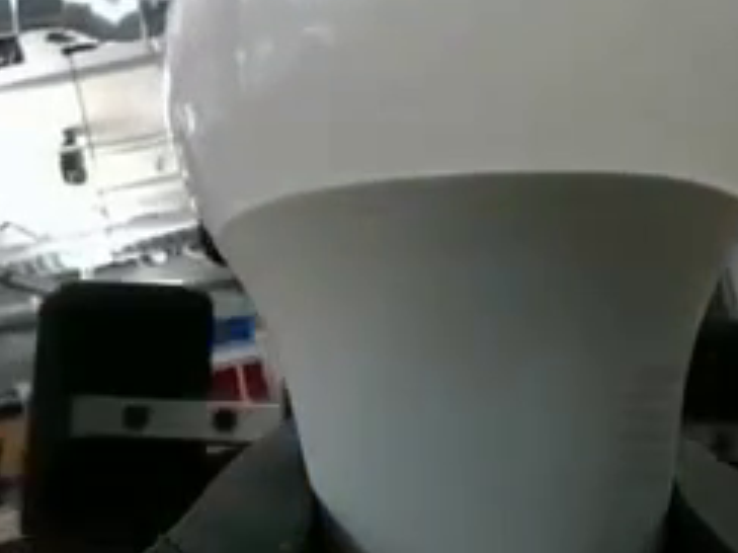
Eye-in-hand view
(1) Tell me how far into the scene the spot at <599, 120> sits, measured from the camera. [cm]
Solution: 7.4 centimetres.
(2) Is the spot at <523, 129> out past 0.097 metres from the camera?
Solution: No.
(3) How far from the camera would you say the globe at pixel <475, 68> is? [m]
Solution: 0.073 metres.
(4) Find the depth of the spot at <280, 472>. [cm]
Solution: 8.7 centimetres.
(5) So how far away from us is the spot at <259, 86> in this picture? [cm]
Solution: 7.8 centimetres.
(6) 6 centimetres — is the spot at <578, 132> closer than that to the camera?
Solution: No.
